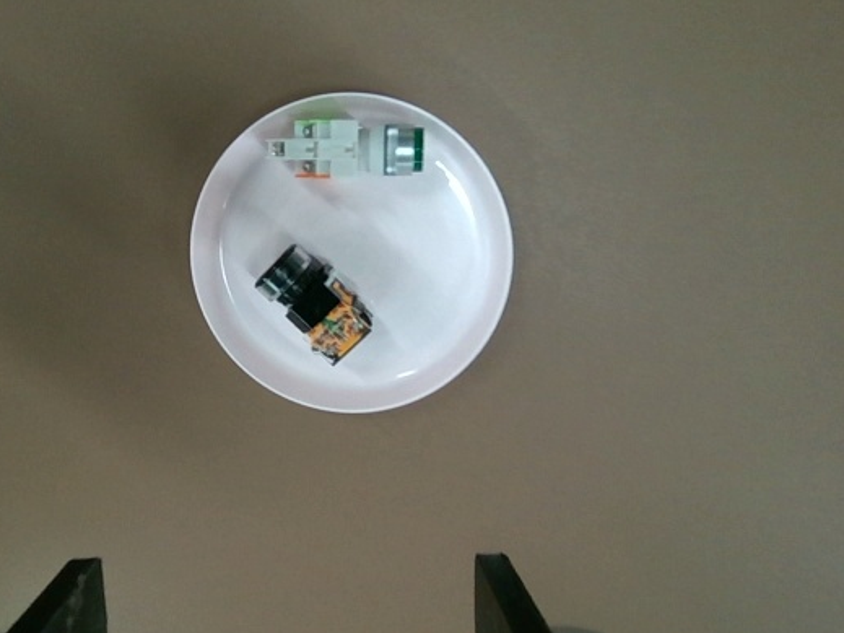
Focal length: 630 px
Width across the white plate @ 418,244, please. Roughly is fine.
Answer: about 18 centimeters
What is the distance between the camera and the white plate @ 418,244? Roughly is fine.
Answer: about 36 centimeters
